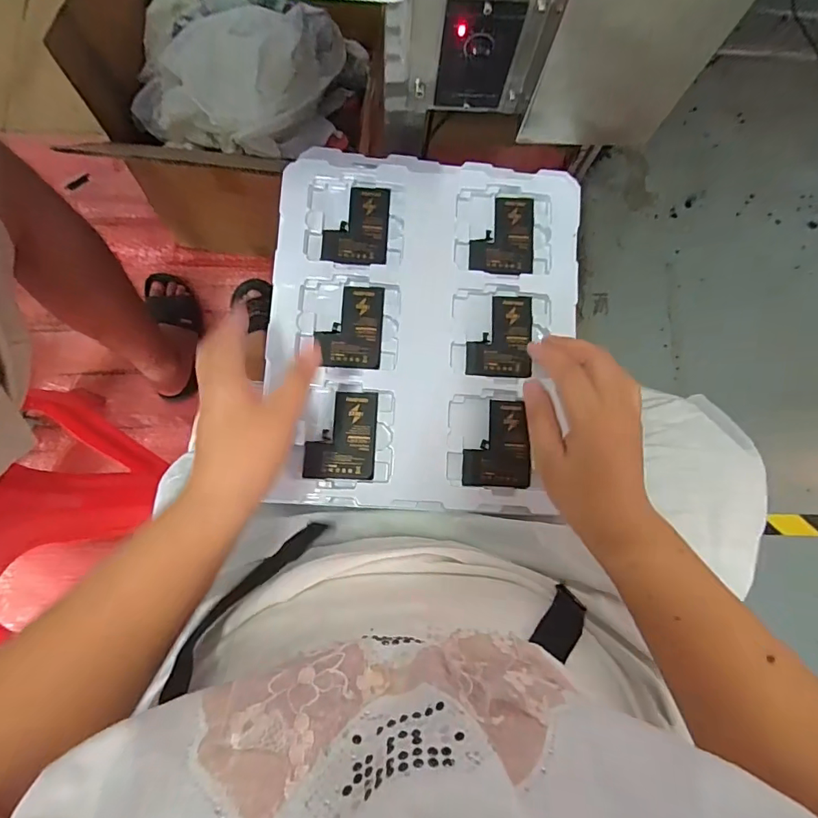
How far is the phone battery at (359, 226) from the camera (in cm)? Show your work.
Opposite edges: (355, 187), (355, 265)
True size ≈ 7.3 cm
Size in pixels = 265 - 187 = 78 px
Focal length ≈ 480 px
Distance from the camera = focal length × true size / size in pixels = 480 × 7.3 / 78 = 44.9 cm
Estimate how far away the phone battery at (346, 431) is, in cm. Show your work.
Opposite edges: (341, 391), (341, 480)
True size ≈ 7.8 cm
Size in pixels = 480 - 391 = 89 px
Distance from the camera = focal length × true size / size in pixels = 480 × 7.8 / 89 = 42.1 cm
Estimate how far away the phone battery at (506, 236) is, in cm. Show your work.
Opposite edges: (501, 196), (501, 275)
True size ≈ 7.4 cm
Size in pixels = 275 - 196 = 79 px
Distance from the camera = focal length × true size / size in pixels = 480 × 7.4 / 79 = 45.0 cm
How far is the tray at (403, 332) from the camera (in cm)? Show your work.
Opposite edges: (416, 158), (416, 509)
True size ≈ 31.9 cm
Size in pixels = 509 - 158 = 351 px
Distance from the camera = focal length × true size / size in pixels = 480 × 31.9 / 351 = 43.6 cm
